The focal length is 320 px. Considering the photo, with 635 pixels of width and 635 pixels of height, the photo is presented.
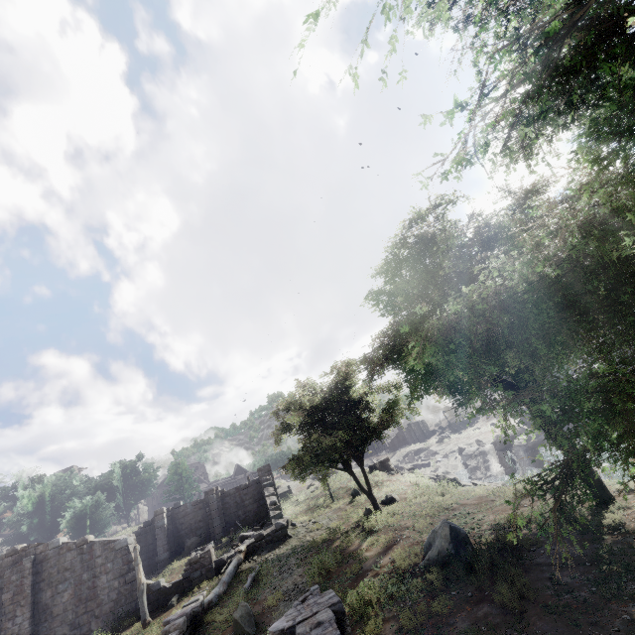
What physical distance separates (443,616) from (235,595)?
10402 millimetres

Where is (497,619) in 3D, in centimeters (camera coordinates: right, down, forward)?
(422, 708, 745)

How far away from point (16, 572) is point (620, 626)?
1058 inches

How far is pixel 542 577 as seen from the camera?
26.8ft

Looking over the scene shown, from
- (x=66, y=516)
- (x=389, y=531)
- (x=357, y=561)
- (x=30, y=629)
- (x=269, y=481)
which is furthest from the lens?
(x=66, y=516)

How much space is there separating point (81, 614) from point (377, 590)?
59.6 ft

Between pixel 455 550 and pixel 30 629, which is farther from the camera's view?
pixel 30 629

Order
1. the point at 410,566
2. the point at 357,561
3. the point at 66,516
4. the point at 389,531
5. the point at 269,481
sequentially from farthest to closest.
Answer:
the point at 66,516
the point at 269,481
the point at 389,531
the point at 357,561
the point at 410,566

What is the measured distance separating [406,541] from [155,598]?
50.8 ft

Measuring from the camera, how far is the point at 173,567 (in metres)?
23.3

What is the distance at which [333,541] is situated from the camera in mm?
17078

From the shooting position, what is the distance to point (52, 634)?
17.0 meters

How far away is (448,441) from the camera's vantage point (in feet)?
233

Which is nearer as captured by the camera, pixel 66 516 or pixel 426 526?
pixel 426 526

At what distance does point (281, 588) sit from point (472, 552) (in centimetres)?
955

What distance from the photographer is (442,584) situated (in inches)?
371

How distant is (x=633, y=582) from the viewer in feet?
22.9

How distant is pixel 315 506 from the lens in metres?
29.1

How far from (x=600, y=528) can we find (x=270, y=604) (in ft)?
40.5

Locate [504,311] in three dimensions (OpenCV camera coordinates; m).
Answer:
(2.07, -0.07, 3.52)

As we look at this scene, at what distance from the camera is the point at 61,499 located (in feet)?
166

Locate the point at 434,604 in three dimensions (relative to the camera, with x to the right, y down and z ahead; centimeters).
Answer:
(322, 793, 877)

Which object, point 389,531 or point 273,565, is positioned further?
point 273,565
